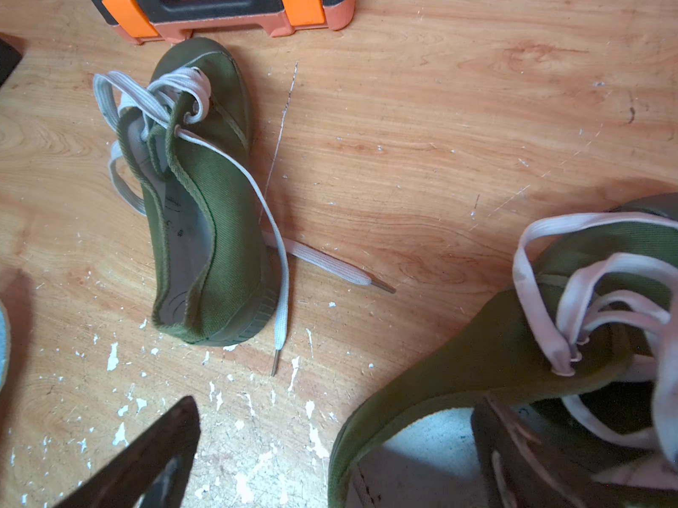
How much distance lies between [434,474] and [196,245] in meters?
0.20

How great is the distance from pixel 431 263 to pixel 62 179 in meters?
0.37

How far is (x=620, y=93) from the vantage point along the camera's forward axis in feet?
0.71

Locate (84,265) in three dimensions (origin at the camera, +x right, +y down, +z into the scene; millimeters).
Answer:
(-234, 10, 261)

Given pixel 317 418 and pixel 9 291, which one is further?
pixel 9 291

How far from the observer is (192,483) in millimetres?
197

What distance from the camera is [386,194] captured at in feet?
0.75

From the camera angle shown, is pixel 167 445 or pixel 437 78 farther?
pixel 437 78

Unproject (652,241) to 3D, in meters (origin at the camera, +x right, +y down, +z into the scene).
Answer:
(0.162, -0.006, 0.147)

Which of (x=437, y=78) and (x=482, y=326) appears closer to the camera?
(x=482, y=326)

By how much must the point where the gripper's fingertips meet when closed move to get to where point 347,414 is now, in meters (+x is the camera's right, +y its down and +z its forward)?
(0.005, 0.051, 0.095)

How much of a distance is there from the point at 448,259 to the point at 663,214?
11.2cm

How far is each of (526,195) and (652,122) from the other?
0.344ft

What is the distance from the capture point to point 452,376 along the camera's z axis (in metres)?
0.14

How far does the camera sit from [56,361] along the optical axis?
23.9cm

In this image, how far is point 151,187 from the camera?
0.632 feet

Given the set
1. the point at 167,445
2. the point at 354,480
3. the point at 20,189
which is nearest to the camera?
the point at 167,445

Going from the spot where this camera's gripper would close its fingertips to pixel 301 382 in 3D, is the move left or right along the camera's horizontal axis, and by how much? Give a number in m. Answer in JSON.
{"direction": "left", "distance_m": 0.027}

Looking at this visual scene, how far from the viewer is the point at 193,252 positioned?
0.18 meters

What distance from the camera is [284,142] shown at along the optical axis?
259 millimetres

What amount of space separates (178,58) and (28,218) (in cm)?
21.9

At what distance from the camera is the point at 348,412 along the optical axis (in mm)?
192

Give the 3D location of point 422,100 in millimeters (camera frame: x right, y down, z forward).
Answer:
(73, -124, 245)

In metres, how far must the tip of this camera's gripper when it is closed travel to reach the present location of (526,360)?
0.09

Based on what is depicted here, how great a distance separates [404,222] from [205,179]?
14.4cm

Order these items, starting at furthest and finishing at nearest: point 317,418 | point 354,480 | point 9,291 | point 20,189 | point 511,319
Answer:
point 20,189, point 9,291, point 317,418, point 354,480, point 511,319

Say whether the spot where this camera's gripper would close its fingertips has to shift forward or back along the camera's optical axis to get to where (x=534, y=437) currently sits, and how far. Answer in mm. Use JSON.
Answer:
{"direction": "back", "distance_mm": 21}
